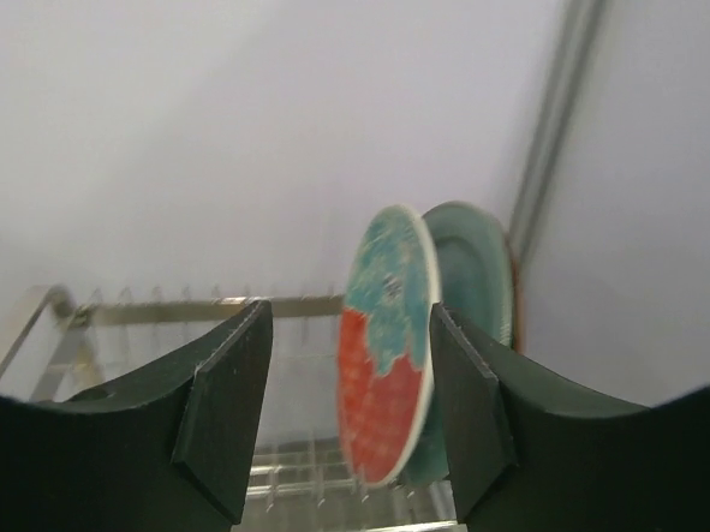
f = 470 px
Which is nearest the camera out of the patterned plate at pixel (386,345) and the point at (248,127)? patterned plate at pixel (386,345)
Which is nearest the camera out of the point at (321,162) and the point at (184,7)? point at (184,7)
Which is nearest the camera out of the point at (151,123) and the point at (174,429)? point at (174,429)
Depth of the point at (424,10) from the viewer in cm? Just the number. 44
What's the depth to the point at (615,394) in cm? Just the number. 46
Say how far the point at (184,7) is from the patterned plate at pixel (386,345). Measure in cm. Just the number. 34
